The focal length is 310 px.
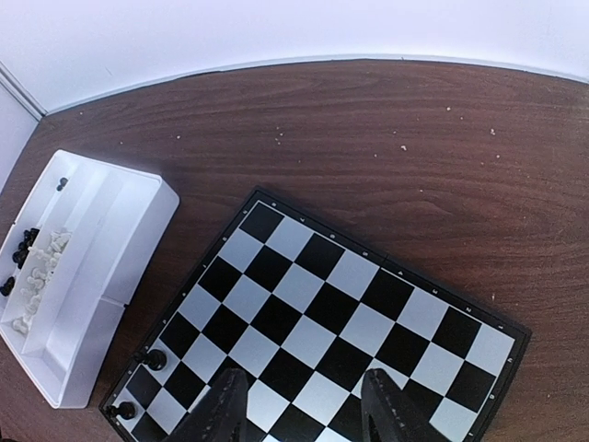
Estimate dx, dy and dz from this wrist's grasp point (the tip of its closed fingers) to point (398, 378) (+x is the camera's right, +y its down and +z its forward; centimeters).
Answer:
(7.1, 6.2, 10.9)

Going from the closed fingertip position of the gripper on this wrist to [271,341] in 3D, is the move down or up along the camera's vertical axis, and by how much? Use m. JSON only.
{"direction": "down", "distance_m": 0.041}

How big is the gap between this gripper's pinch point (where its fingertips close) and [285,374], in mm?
142

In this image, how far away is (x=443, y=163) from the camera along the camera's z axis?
0.293 m

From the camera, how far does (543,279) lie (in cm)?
22.0

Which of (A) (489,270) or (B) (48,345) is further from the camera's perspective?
(B) (48,345)

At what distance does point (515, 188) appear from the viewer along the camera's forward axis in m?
0.265

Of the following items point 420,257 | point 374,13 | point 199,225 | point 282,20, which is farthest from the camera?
point 282,20

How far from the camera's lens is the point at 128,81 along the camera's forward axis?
505mm

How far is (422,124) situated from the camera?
32.1cm

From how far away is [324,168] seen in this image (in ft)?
1.037

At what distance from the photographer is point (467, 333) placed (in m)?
0.204

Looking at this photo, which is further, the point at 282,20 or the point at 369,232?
the point at 282,20

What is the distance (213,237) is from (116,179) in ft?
0.552

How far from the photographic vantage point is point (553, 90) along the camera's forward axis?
0.314 m

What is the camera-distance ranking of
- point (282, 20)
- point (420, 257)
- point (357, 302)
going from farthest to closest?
point (282, 20) > point (420, 257) > point (357, 302)

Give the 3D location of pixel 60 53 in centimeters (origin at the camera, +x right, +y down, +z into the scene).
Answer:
(-47.7, -32.7, 43.4)

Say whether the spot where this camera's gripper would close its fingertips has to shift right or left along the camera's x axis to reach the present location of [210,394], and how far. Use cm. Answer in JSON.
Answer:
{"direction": "left", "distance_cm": 2.6}

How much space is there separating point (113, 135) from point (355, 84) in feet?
1.225

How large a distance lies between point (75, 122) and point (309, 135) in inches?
18.89

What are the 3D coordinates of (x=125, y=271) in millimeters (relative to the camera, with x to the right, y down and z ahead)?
(-172, 52, 274)

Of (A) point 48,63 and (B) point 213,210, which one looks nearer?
(B) point 213,210

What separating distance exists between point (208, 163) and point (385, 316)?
0.833 ft

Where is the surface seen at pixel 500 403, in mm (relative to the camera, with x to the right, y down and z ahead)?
(152, 140, 174)

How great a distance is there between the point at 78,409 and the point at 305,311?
11.14 inches

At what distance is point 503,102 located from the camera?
0.317 metres

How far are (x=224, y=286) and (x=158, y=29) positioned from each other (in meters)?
0.423
